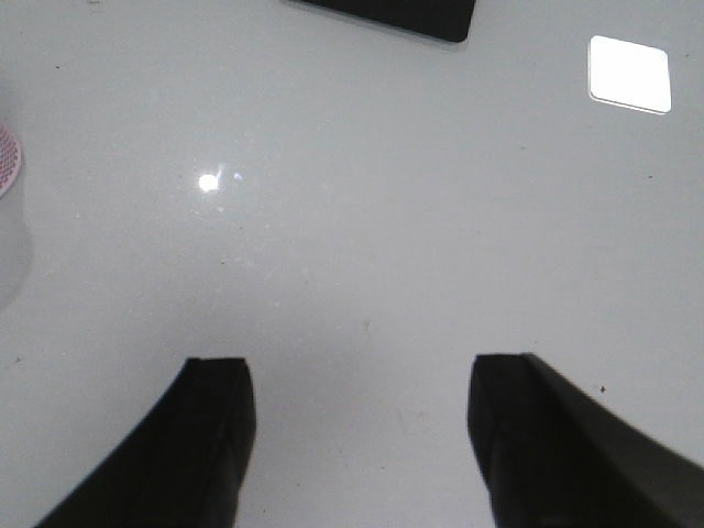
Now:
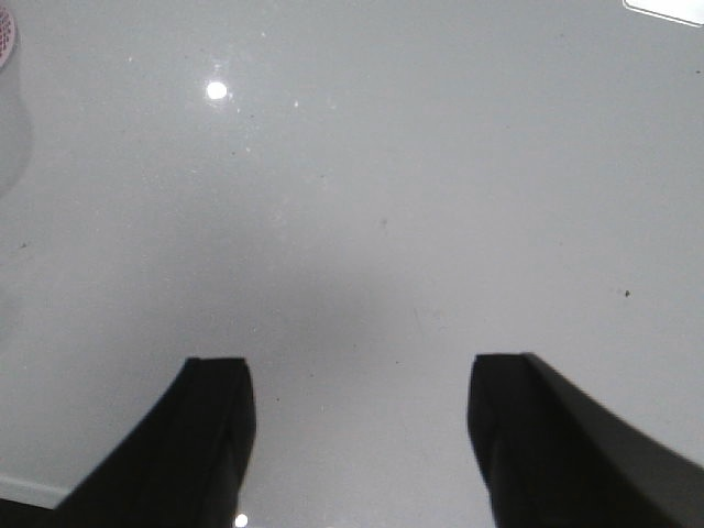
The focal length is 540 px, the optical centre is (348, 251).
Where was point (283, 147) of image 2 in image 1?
[273, 248]
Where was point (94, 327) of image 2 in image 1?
[87, 440]
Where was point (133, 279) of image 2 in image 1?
[127, 388]
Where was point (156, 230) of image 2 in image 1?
[150, 336]
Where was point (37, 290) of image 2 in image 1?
[32, 405]
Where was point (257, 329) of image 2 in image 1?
hidden
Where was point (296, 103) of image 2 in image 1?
[285, 206]
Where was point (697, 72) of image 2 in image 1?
[666, 156]
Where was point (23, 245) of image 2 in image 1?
[19, 359]
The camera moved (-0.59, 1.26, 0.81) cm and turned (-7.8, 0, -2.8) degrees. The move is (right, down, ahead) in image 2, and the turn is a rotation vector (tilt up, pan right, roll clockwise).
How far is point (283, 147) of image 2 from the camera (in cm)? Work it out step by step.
In image 1: (273, 248)
Lens distortion: small
Without the rotation = (273, 248) rotated by (7.8, 0, 2.8) degrees = (274, 170)
Parallax in y = 170 - 147 = 23 px
Pixels from centre = 170 - 251 = -81 px
Depth = (focal length * move down - pixels from centre * move ahead) / parallax = (540 * 1.26 - (-81) * 0.81) / 23 = (680.4 - (-65.61)) / 23 = 746.01 / 23 = 32.4 cm
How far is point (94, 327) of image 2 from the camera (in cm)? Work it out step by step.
In image 1: (87, 440)
Lens distortion: small
Without the rotation = (87, 440) rotated by (7.8, 0, 2.8) degrees = (89, 348)
Parallax in y = 348 - 327 = 21 px
Pixels from centre = 348 - 251 = 97 px
Depth = (focal length * move down - pixels from centre * move ahead) / parallax = (540 * 1.26 - 97 * 0.81) / 21 = (680.4 - 78.57) / 21 = 601.83 / 21 = 28.7 cm
